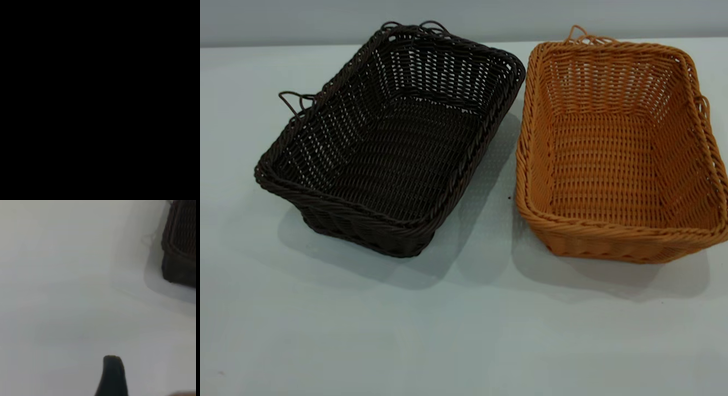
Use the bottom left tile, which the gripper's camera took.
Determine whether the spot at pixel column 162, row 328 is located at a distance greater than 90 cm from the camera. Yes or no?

no

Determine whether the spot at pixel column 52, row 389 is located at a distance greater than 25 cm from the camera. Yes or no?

yes

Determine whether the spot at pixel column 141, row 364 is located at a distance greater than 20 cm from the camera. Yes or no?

yes

